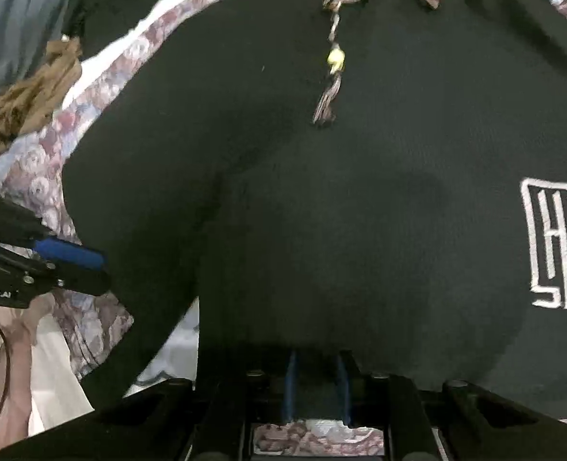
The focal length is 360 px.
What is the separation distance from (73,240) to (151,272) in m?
0.115

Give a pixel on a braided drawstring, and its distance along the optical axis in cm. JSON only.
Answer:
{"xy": [332, 60], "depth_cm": 25.3}

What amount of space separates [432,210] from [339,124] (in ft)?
0.276

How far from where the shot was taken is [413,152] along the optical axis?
199 mm

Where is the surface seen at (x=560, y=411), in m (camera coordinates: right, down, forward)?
(0.133, 0.084, 0.115)

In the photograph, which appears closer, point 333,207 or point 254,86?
point 333,207

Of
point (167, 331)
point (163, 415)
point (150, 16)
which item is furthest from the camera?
point (150, 16)

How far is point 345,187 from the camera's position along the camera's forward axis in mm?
202

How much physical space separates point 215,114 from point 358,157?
132mm

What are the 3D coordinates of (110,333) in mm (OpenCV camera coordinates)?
(-127, 70, 228)

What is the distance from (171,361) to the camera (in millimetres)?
201

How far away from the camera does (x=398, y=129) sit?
20.8cm

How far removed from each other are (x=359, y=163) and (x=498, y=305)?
11.3cm

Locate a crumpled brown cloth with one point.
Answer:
(6, 107)

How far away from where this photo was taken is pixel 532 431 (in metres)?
0.051

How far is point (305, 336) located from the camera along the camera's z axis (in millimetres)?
170

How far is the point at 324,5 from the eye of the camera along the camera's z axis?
295 millimetres

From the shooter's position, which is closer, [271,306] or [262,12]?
[271,306]

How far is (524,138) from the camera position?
0.183 metres
